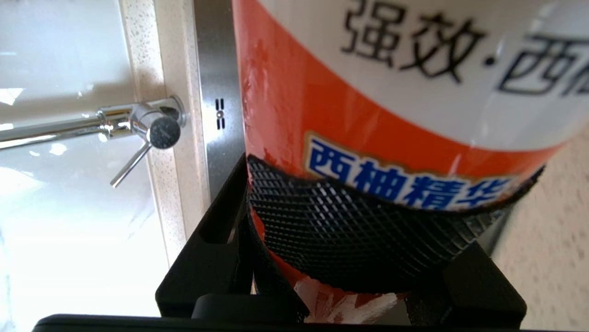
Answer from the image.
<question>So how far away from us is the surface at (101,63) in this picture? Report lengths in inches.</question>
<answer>~16.8in</answer>
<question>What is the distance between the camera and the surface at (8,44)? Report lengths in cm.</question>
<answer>~35.9cm</answer>
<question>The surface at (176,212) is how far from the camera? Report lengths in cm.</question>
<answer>~59.7cm</answer>
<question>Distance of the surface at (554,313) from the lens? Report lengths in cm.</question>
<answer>~17.8cm</answer>
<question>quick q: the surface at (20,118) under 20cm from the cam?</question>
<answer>no</answer>
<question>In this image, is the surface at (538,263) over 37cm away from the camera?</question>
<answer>no</answer>
